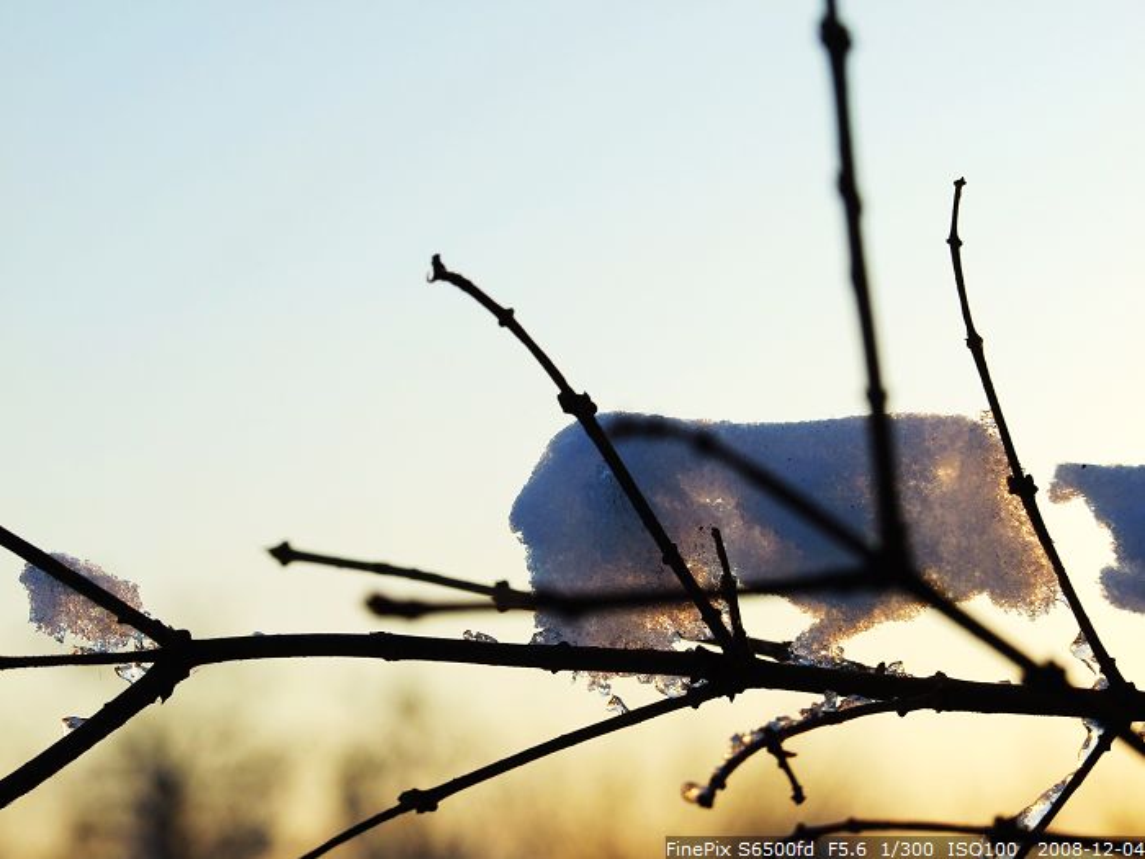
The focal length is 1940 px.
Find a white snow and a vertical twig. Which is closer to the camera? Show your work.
White snow: pixel (766, 532), depth ≈ 28.4 cm
Vertical twig: pixel (1014, 463), depth ≈ 25.3 cm
Depths: 25.3 < 28.4
Closer to the camera: vertical twig
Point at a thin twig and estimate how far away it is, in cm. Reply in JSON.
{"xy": [627, 598], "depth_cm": 21.5}
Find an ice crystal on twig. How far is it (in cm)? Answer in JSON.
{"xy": [79, 609], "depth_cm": 29.3}
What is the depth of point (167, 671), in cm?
23.7
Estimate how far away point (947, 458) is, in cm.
29.2
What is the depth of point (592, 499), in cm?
29.1
